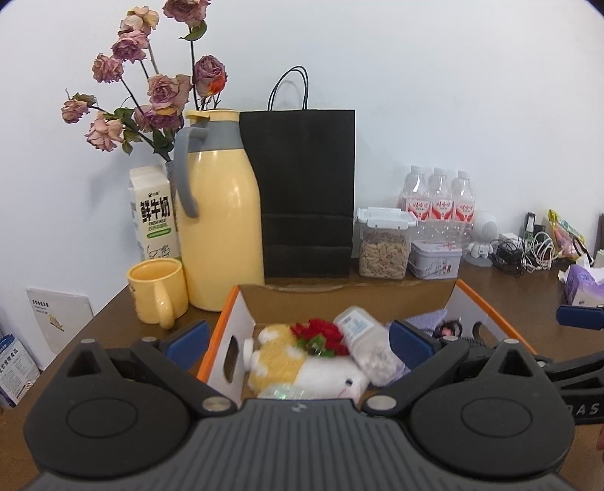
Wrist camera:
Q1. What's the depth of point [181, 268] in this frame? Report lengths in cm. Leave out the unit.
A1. 42.3

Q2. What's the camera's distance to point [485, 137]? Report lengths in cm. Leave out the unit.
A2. 57.4

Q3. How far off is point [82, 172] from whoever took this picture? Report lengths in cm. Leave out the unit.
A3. 61.9

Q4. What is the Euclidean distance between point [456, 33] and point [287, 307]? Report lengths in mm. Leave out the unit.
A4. 780

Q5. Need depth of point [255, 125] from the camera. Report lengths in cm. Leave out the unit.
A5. 49.9

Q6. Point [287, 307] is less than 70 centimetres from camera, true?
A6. yes

